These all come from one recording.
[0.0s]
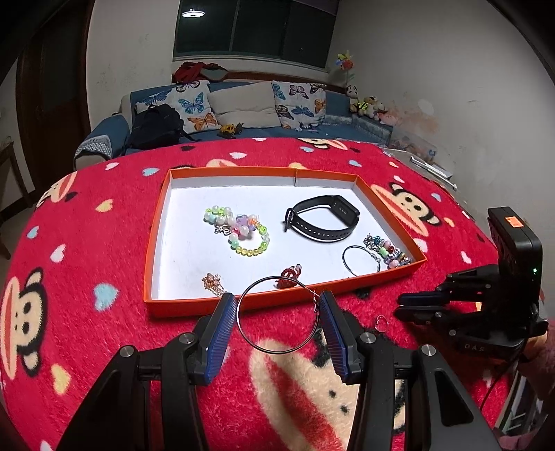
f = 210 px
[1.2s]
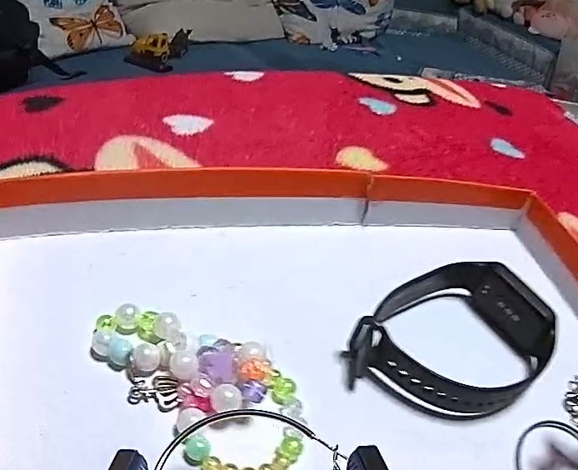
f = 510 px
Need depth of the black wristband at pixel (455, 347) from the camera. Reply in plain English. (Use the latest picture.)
It's 20.8 cm away.
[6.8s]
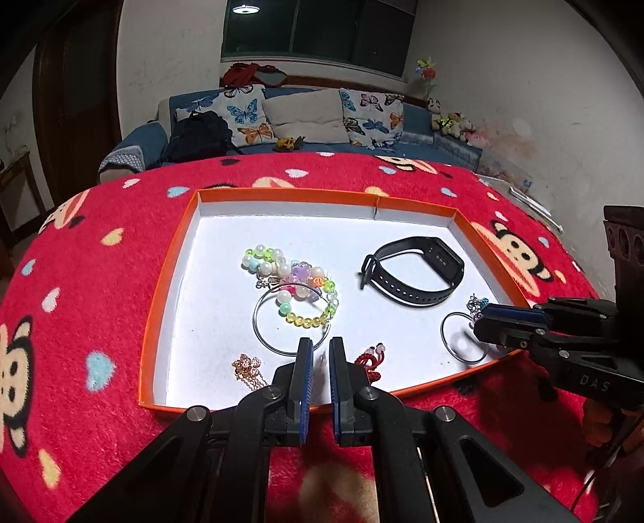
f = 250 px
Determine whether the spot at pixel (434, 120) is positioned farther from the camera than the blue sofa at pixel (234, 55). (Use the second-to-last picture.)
No
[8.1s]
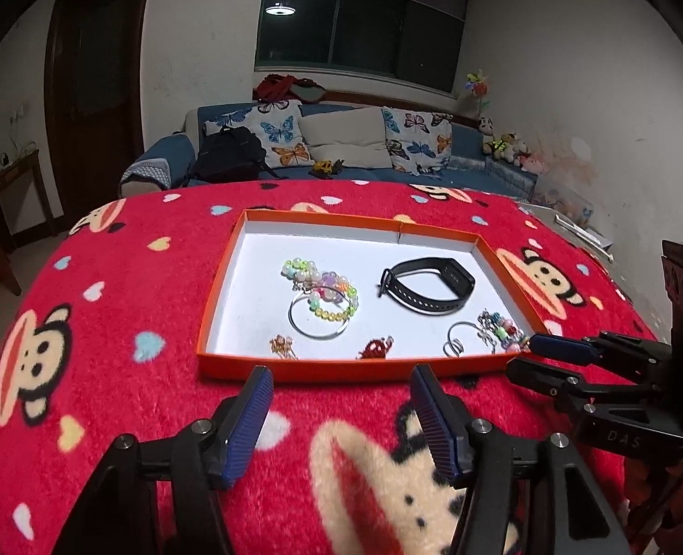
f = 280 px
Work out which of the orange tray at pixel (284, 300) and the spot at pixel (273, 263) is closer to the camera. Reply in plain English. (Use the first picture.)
the orange tray at pixel (284, 300)
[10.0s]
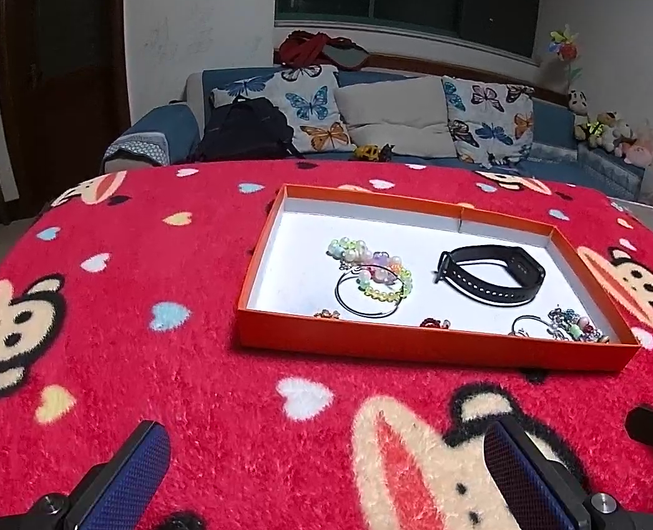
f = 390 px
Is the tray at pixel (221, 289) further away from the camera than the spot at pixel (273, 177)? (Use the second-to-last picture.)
No
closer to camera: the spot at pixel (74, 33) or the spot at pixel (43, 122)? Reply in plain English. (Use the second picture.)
The spot at pixel (43, 122).
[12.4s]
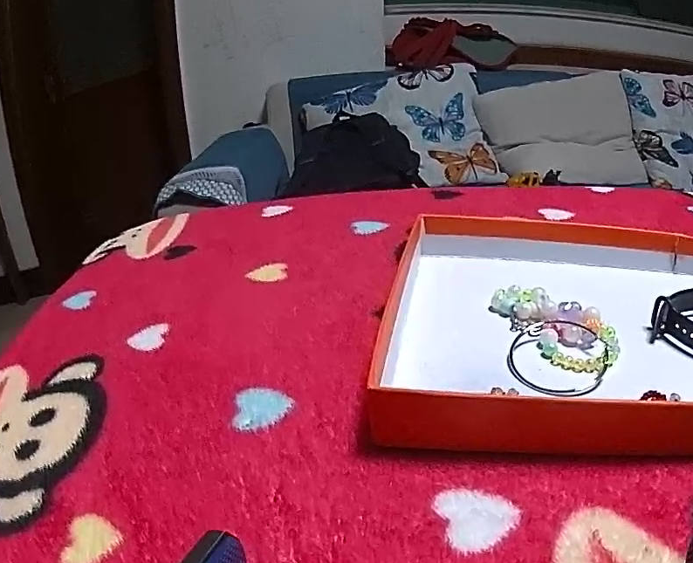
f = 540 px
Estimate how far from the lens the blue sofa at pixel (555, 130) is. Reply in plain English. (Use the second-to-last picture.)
Approximately 199.9 cm.
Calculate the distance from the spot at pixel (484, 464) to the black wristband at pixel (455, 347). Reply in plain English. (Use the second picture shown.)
About 5.6 cm apart.
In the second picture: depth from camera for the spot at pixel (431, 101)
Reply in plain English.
Roughly 45.0 cm.
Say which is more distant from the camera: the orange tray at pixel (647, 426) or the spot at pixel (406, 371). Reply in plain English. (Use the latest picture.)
The spot at pixel (406, 371) is the more distant one.
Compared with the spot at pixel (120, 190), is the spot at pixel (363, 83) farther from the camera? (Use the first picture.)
Yes
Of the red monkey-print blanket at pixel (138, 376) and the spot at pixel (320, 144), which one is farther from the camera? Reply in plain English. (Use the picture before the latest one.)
Farther: the spot at pixel (320, 144)
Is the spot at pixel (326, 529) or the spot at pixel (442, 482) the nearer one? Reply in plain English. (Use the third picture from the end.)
It's the spot at pixel (326, 529).
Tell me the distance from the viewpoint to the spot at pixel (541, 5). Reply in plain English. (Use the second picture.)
195.2 cm from the camera.
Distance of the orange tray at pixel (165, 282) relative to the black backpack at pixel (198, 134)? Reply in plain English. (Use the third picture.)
About 129.5 cm apart.
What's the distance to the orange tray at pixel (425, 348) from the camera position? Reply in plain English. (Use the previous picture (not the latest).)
The depth is 22.3 cm.
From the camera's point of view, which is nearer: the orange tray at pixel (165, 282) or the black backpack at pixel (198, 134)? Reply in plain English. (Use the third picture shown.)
It's the orange tray.
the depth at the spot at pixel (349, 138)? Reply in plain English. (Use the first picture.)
It's roughly 167.2 cm from the lens.
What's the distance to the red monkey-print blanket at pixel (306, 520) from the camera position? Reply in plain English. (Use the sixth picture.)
Somewhere near 18.6 cm.
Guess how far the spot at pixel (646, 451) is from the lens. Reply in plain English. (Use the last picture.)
About 18.3 cm from the camera.
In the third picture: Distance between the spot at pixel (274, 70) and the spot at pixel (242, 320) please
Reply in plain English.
About 197.2 cm.
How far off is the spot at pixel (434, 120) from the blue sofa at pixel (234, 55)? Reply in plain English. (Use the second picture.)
About 117.6 cm, straight-line.
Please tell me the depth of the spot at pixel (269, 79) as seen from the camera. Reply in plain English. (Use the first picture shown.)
Somewhere near 178.7 cm.
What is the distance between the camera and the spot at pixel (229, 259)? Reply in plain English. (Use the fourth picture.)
The depth is 24.1 cm.
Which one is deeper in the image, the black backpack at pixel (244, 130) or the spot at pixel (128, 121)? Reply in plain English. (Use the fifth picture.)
The spot at pixel (128, 121) is deeper.
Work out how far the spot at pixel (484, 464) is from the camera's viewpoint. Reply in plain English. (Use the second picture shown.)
16.3 cm.
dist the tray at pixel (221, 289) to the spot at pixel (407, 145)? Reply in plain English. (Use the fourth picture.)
The distance is about 187.1 cm.
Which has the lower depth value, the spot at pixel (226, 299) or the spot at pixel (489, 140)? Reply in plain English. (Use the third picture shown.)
Should be the spot at pixel (226, 299).
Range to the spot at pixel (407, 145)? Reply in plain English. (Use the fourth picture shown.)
Around 175.6 cm.
